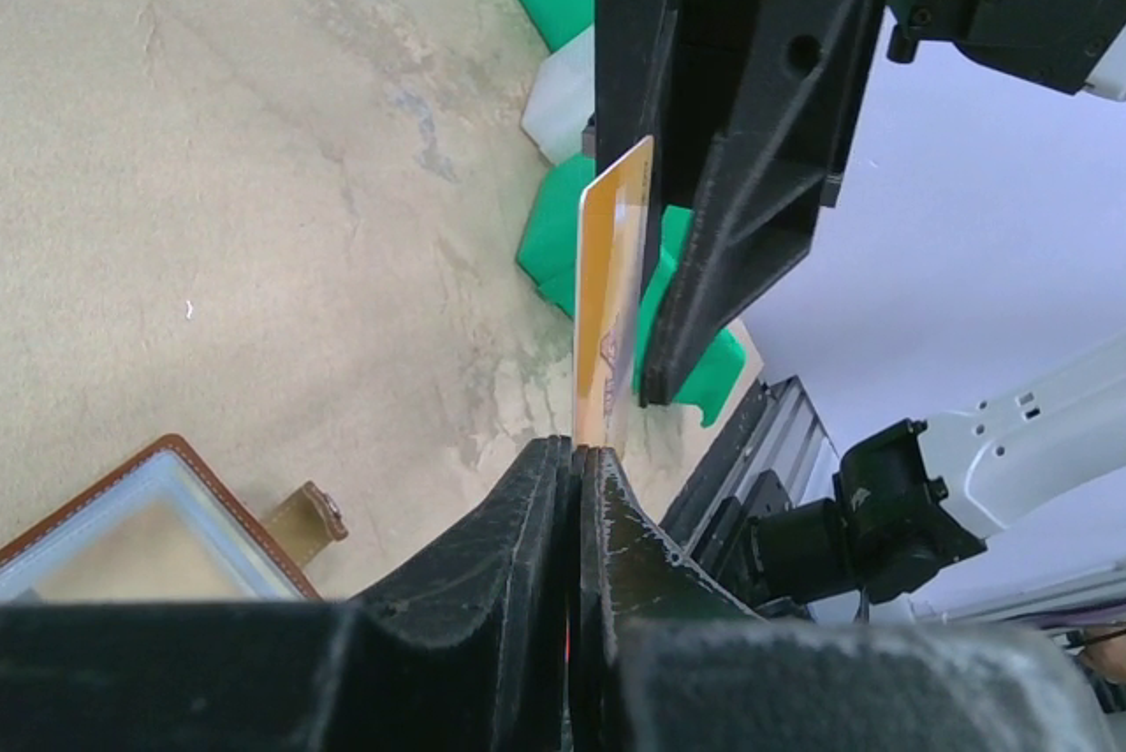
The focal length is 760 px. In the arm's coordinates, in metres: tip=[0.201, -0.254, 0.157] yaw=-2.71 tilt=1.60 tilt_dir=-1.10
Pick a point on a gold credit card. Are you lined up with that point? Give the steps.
Gold credit card: at (614, 198)
Going straight down, the gripper lands at: (180, 651)
Error right in the image ≈ -0.024 m, ignoring height (the point only appears right of the landing spot because of the viewpoint)
Error up in the image ≈ 0.034 m
Image right, in the arm's axes = (cos(yaw), sin(yaw)) = (cos(-2.71), sin(-2.71)) = (-0.908, -0.418)
Image up, in the arm's axes = (-sin(yaw), cos(yaw)) = (0.418, -0.908)
Move = error right × image right + error up × image up = -0.024 × (-0.908, -0.418) + 0.034 × (0.418, -0.908) = (0.036, -0.021) m
Target = tip + move = (0.201, -0.254) + (0.036, -0.021) = (0.237, -0.275) m
Distance to move = √(0.036² + (-0.021)²) = 0.042 m
Lined up (within 0.02 m)? 0.042 ≥ 0.02, so no
